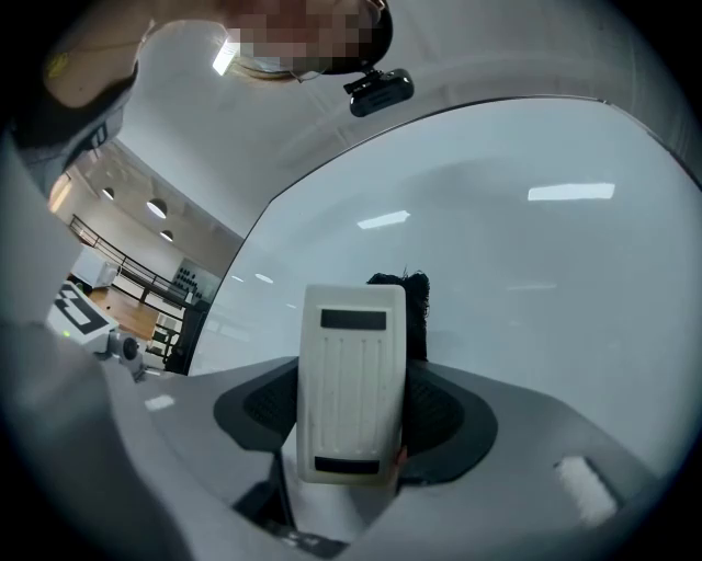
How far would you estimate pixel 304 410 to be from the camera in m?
0.067

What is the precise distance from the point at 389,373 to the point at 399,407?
0.064ft

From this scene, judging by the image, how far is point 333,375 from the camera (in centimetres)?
6.9

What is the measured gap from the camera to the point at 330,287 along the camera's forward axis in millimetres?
84

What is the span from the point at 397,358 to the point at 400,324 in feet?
0.054

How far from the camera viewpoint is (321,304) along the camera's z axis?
0.264 ft

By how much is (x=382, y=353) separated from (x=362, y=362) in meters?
0.010

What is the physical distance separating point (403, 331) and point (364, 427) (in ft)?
0.168

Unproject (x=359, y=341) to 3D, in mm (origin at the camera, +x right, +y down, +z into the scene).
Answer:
(3, 29, 74)

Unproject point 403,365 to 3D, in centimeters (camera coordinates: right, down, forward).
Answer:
(2.4, 4.1, 7.2)

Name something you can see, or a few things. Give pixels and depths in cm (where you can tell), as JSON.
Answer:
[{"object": "whiteboard", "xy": [528, 240]}, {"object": "eraser", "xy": [349, 381], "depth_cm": 6.9}]

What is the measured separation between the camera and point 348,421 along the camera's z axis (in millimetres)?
64

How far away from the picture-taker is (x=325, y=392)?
67mm

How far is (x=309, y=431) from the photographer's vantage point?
6.5cm

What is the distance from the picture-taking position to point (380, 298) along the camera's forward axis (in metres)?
0.081
